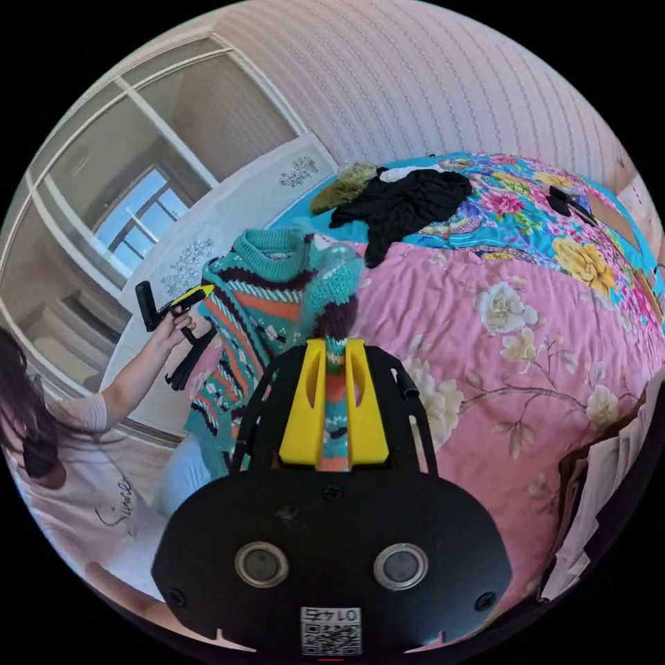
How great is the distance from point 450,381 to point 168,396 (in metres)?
1.888

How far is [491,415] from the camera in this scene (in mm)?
230

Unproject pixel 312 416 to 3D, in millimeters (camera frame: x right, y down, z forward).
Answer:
(-8, 30, 73)

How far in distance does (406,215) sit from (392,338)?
19.24 inches

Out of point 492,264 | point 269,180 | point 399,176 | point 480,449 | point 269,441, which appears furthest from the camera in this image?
point 269,180

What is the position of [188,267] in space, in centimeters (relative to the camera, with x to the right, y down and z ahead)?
(-93.7, -46.6, 99.5)

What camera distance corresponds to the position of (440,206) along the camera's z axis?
1.710 ft

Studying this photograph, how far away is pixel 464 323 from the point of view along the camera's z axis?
0.318m

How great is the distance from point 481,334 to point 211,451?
0.709 m

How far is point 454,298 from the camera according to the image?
0.350m

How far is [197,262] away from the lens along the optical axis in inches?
40.19

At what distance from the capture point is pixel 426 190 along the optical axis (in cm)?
53.8

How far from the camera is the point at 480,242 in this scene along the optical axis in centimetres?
40.7

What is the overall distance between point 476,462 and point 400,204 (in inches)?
31.59

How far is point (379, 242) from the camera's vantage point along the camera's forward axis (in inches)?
21.80

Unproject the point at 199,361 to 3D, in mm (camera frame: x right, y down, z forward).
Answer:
(-605, 97, 750)

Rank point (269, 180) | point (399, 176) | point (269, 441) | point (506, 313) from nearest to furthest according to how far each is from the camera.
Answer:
1. point (269, 441)
2. point (506, 313)
3. point (399, 176)
4. point (269, 180)

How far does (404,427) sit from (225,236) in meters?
1.459

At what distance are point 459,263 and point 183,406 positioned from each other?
206.4cm

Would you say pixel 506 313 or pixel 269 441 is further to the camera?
pixel 506 313

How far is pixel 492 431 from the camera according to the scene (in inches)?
8.59

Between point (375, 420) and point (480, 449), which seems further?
point (480, 449)

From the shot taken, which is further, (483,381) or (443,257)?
(443,257)
